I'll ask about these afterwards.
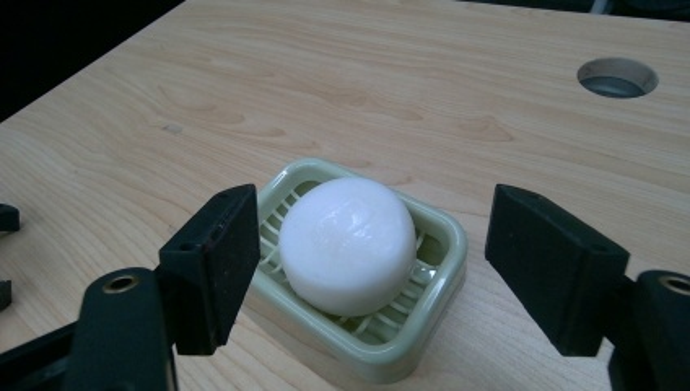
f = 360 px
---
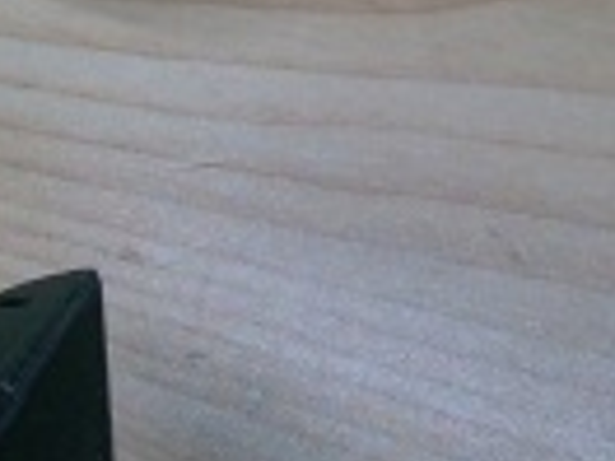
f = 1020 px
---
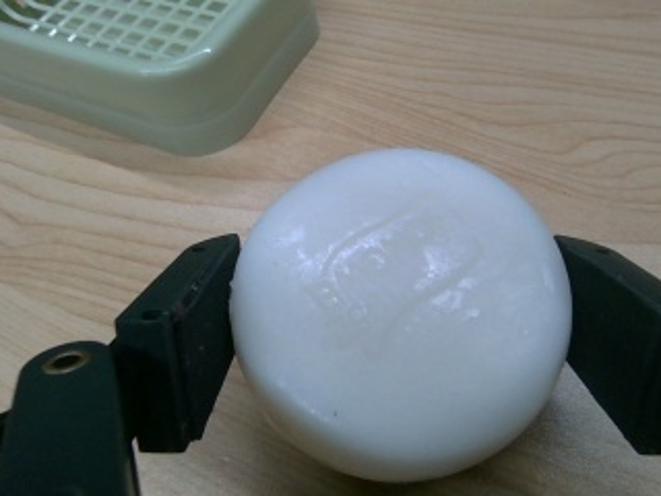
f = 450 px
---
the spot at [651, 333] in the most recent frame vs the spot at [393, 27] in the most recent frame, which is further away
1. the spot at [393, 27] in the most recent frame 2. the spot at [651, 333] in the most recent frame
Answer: 1
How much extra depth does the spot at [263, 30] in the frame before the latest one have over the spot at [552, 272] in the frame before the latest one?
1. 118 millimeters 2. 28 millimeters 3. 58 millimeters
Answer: 2
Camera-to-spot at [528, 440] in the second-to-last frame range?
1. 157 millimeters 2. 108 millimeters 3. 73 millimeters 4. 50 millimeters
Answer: 2
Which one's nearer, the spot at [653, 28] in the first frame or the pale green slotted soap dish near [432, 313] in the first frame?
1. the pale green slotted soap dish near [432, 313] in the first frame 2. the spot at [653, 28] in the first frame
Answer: 1
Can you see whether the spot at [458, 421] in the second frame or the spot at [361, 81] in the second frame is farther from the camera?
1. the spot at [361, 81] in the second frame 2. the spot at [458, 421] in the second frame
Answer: 1
